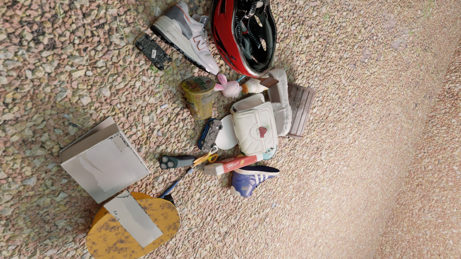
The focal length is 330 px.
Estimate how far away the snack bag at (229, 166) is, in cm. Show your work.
Edges: (204, 172), (262, 154)
Real size parallel to the image plane ≈ 22.4 cm
Size in the image = √((262 - 204)² + (172 - 154)²) = 61 px
Distance from the camera = focal length × real size / size in the image = 330 × 22.4 / 61 = 121.2 cm
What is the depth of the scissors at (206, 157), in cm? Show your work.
Edges: (193, 166), (218, 148)
Real size parallel to the image plane ≈ 10.5 cm
Size in the image = √((218 - 193)² + (166 - 148)²) = 31 px
Distance from the camera = focal length × real size / size in the image = 330 × 10.5 / 31 = 111.8 cm
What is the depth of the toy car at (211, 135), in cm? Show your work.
Edges: (217, 118), (203, 152)
Real size parallel to the image plane ≈ 12.0 cm
Size in the image = √((217 - 203)² + (152 - 118)²) = 37 px
Distance from the camera = focal length × real size / size in the image = 330 × 12.0 / 37 = 107.0 cm
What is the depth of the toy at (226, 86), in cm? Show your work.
Edges: (214, 84), (241, 88)
Real size parallel to the image plane ≈ 8.9 cm
Size in the image = √((241 - 214)² + (88 - 84)²) = 27 px
Distance from the camera = focal length × real size / size in the image = 330 × 8.9 / 27 = 108.8 cm
